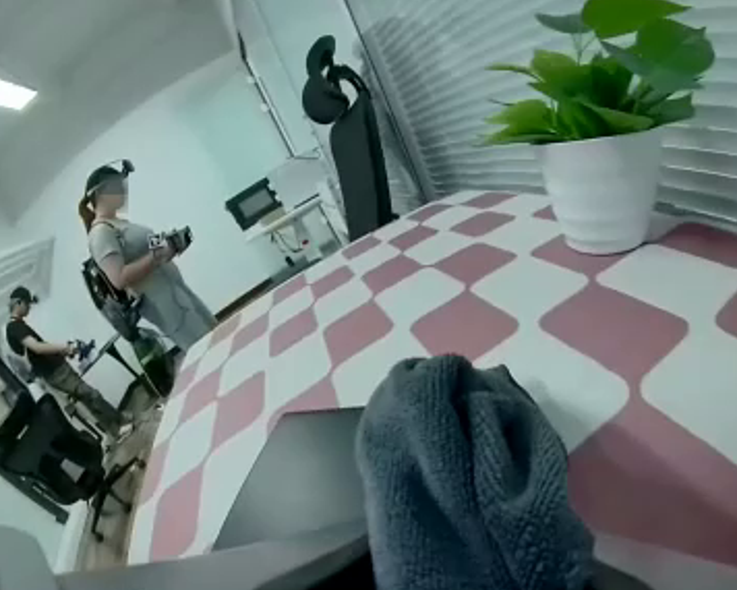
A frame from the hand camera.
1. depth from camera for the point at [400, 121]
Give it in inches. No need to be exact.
Estimated at 31 in.
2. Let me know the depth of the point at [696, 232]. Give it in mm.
I'd say 179 mm.
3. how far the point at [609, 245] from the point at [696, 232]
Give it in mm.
Looks like 90 mm.
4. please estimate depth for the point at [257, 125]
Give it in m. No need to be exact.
Its depth is about 3.28 m.
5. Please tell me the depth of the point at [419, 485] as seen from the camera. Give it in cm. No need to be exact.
Somewhere near 6 cm.
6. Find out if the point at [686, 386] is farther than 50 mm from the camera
Yep.
